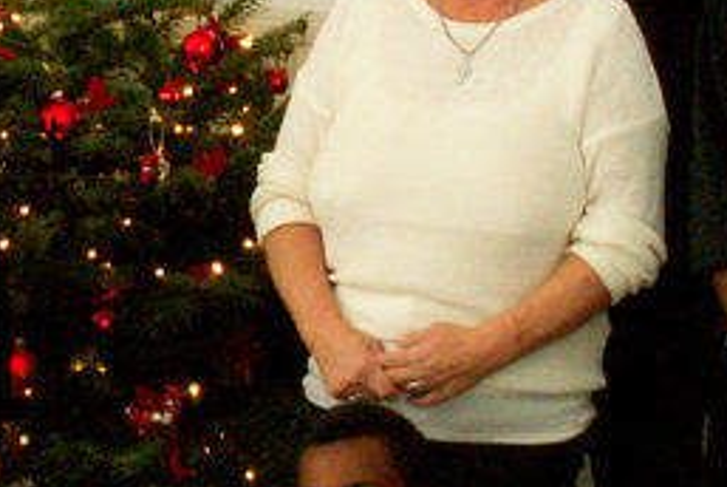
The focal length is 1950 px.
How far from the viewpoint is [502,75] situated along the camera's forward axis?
219 centimetres

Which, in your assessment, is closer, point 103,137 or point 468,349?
point 468,349

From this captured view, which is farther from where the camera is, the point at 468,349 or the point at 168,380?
the point at 168,380

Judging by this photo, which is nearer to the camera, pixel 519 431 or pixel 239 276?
pixel 519 431

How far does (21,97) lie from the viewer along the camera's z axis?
2889mm

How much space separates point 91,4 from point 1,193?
0.31 meters

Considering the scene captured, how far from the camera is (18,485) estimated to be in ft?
9.74

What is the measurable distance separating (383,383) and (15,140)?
952 millimetres

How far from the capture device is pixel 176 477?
2921 millimetres

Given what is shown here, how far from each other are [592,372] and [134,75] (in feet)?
3.35

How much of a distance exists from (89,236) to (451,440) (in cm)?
86

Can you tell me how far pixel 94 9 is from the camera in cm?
289

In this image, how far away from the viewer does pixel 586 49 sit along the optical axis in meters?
2.19

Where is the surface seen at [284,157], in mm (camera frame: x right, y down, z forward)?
(-95, -103, 2333)

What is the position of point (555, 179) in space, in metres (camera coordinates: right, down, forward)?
(0.21, -0.07, 2.17)

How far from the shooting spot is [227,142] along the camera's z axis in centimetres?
297

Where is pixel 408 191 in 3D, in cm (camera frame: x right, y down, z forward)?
(5, -6, 218)

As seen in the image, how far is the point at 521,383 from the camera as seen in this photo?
2.18 metres

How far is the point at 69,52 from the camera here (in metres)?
2.94

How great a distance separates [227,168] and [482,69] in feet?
2.71

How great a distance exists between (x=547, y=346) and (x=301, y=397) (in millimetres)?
818
